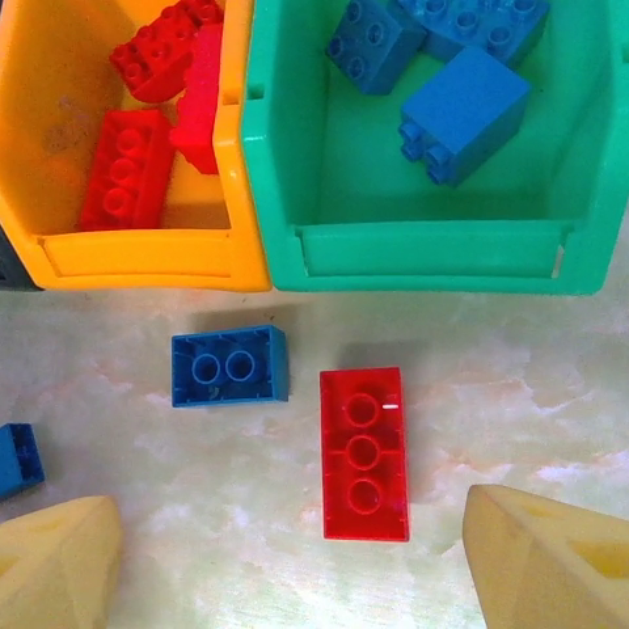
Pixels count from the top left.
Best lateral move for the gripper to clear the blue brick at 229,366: right.
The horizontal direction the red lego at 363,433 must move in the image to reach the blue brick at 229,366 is left.
